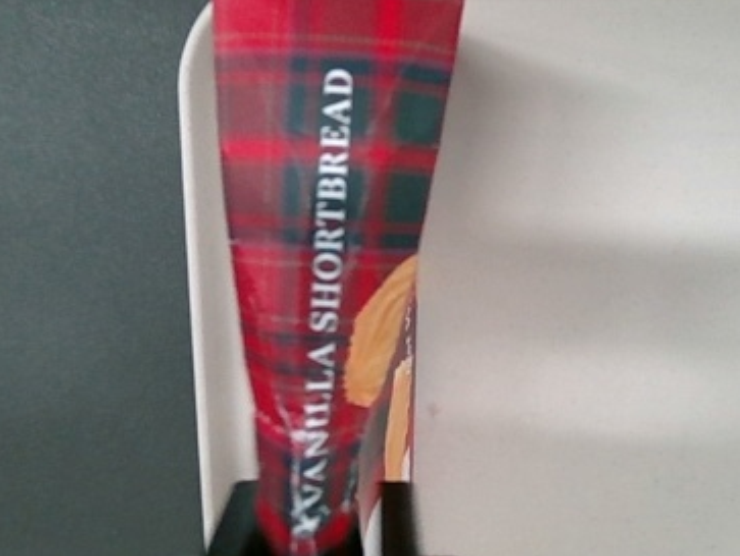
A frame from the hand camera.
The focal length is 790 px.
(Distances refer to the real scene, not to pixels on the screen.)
From point (x=168, y=113) to point (x=11, y=33) it is 48 millimetres.
The estimated depth of point (x=168, y=113) from the camera is 222 millimetres.
From where the picture was taken, the red cookie box at (x=329, y=296) is about 122 millimetres away.
